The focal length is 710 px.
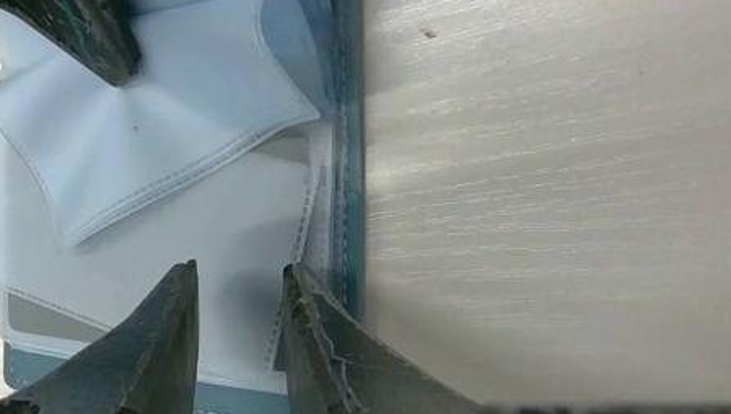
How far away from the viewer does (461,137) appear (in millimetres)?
147

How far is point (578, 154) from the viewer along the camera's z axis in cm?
14.0

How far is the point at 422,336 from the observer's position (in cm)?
15.3

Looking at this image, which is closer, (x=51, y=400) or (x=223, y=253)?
(x=51, y=400)

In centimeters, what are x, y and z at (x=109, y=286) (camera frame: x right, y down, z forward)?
(-6.6, 2.1, 17.5)

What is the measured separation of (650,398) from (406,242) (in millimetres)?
53

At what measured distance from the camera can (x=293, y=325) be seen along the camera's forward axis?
4.72 inches

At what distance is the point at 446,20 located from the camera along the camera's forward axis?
14.5cm

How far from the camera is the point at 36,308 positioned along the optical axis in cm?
18.5

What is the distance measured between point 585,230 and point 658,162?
0.017 m

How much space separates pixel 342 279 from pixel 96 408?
0.291 feet

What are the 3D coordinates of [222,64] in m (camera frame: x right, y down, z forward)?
(-0.031, -0.031, 0.148)

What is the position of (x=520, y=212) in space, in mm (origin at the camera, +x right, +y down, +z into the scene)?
(29, 1, 145)

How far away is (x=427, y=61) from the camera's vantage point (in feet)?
0.482

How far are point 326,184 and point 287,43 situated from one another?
0.032 metres

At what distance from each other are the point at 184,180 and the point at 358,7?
0.054 metres

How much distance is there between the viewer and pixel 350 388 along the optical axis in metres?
0.082

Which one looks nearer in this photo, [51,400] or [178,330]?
[51,400]

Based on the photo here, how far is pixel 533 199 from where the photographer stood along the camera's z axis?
144mm

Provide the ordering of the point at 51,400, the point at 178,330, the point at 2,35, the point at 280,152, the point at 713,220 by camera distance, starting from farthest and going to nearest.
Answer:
the point at 2,35
the point at 280,152
the point at 713,220
the point at 178,330
the point at 51,400

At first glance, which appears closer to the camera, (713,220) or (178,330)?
(178,330)

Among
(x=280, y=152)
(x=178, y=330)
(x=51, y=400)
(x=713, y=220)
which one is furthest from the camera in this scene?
(x=280, y=152)

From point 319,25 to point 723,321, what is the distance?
0.301 feet
